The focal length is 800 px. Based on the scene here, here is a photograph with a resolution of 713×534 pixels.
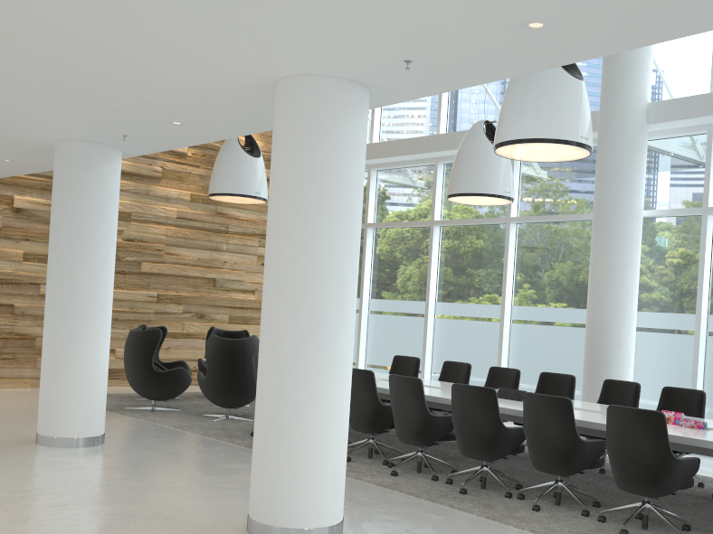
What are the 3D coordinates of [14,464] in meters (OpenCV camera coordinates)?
(-3.04, 1.76, 7.12)

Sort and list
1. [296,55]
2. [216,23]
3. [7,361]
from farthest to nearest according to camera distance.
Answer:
[7,361], [296,55], [216,23]

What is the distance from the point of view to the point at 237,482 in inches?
272

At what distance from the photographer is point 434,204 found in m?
13.9

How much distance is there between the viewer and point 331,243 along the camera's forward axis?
534cm

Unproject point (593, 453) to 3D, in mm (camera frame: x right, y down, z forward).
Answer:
(1942, 1529, 6466)

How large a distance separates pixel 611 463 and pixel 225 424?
547 cm

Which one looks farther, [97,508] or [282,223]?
[97,508]

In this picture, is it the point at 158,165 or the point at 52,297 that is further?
the point at 158,165

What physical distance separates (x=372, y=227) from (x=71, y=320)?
299 inches

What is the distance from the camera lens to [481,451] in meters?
6.94

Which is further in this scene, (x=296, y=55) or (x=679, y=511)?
(x=679, y=511)

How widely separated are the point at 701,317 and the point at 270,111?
6721 millimetres

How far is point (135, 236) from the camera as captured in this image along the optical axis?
14.0m

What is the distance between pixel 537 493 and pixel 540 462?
2.25 ft

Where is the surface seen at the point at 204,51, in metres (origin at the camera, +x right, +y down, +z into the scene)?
(-0.93, -1.33, 5.06)

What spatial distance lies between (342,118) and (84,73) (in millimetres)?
1879

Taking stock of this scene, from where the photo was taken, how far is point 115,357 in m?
13.8

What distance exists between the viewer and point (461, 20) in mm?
4222

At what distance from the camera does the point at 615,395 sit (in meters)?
8.80

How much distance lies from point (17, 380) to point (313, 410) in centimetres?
904

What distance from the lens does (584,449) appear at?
6400mm

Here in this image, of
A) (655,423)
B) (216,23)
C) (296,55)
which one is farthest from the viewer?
(655,423)
